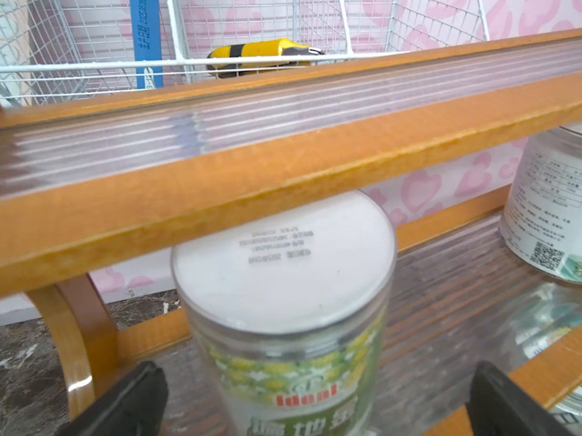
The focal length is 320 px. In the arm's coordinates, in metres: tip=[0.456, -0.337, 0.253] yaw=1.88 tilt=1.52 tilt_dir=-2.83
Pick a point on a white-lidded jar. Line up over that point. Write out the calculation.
White-lidded jar: at (282, 284)
Where the gripper would land: (314, 376)
Offset right in the image: about -0.010 m
Offset up in the image: about 0.017 m
Image right, in the arm's axes = (cos(yaw), sin(yaw)) = (cos(1.88), sin(1.88)) = (-0.304, 0.953)
Image up, in the arm's axes = (-sin(yaw), cos(yaw)) = (-0.953, -0.304)
Move = offset right * image right + offset up * image up = -0.010 * (-0.304, 0.953) + 0.017 * (-0.953, -0.304) = (-0.013, -0.015) m
Goal = tip + move = (0.456, -0.337) + (-0.013, -0.015) = (0.443, -0.352) m
Length of the move = sqrt((-0.013)^2 + (-0.015)^2) = 0.01985 m
Lined up before moving (within 0.02 m)? 0.01985 < 0.02, so yes
